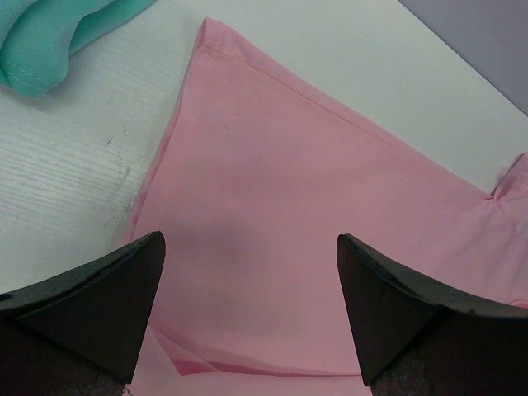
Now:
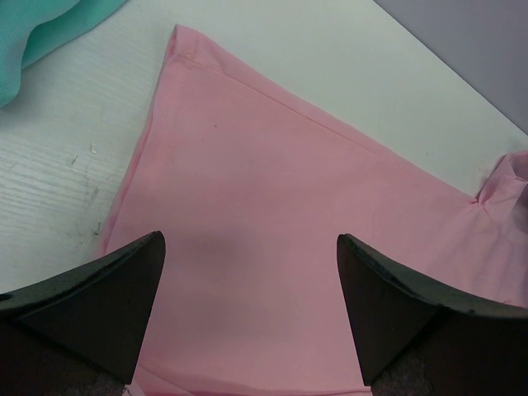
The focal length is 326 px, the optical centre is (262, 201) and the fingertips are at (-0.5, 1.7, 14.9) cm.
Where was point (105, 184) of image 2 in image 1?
[136, 164]
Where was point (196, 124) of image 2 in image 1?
[221, 111]
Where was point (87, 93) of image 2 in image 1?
[123, 80]
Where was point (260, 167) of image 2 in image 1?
[277, 155]
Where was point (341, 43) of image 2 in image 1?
[360, 37]
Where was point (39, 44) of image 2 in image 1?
[82, 34]
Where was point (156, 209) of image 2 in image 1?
[181, 190]
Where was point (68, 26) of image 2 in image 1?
[108, 18]
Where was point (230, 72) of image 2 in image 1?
[254, 64]
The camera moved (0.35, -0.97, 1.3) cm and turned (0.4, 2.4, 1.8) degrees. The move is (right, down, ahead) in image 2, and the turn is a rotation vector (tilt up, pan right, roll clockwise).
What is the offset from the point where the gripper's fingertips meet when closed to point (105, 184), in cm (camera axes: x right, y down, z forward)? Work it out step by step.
Same point in image 1: (136, 164)
Lens distortion: small, but the parallax is too slight for a reliable depth
Depth by eye ≈ 19.7 cm
Right of the camera = (x − centre x) × depth ÷ focal length = (105 − 262) × 19.7 ÷ 326 = -9.5 cm
Down from the camera = (y − centre y) × depth ÷ focal length = (184 − 201) × 19.7 ÷ 326 = -1.0 cm
From the fingertips = (right, down, depth) − fingertips = (-9.5, -1.0, 19.7) − (-0.5, 1.7, 14.9) = (-9.0, -2.7, 4.8) cm
Between the fingers? no
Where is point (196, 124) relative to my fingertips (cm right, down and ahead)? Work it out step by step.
Same point in image 1: (221, 111)
Lens distortion: small, but the parallax is too slight for a reliable depth
Depth by eye ≈ 22.5 cm
Right of the camera = (x − centre x) × depth ÷ focal length = (196 − 262) × 22.5 ÷ 326 = -4.6 cm
Down from the camera = (y − centre y) × depth ÷ focal length = (124 − 201) × 22.5 ÷ 326 = -5.3 cm
From the fingertips = (right, down, depth) − fingertips = (-4.6, -5.3, 22.5) − (-0.5, 1.7, 14.9) = (-4.1, -7.0, 7.6) cm
Between the fingers? no
